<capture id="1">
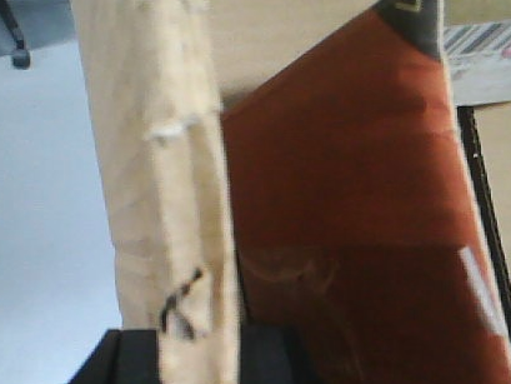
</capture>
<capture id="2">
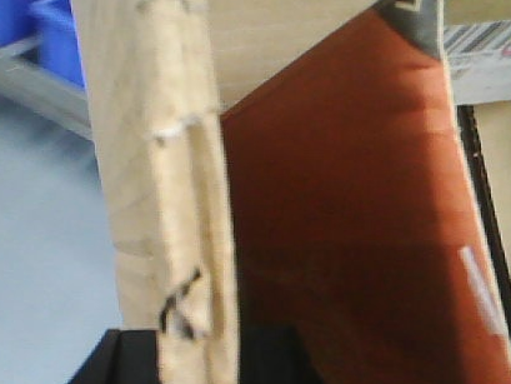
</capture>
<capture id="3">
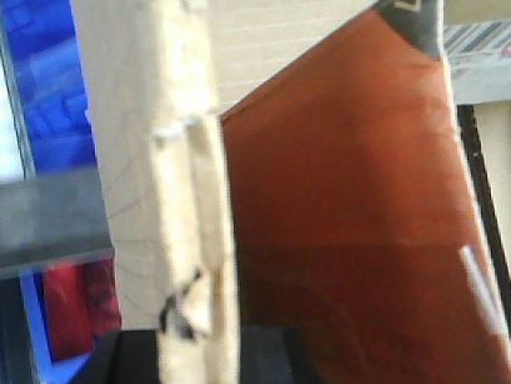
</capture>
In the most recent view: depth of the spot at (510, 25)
roughly 197mm
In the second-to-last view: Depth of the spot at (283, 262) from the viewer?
roughly 201mm
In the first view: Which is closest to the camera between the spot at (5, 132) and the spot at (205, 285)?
the spot at (205, 285)
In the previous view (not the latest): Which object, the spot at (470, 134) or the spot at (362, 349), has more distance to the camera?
the spot at (470, 134)
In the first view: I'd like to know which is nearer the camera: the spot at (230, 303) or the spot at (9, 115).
the spot at (230, 303)
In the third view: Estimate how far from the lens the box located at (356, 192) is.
roughly 156mm
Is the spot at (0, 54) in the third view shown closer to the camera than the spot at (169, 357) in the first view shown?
no
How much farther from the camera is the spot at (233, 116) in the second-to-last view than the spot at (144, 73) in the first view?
99mm
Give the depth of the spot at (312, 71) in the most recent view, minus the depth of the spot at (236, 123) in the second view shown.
-29mm
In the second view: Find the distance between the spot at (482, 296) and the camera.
roughly 114mm
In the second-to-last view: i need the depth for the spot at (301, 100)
roughly 149mm
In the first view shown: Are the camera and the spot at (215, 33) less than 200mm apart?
no
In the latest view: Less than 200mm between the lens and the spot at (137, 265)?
yes
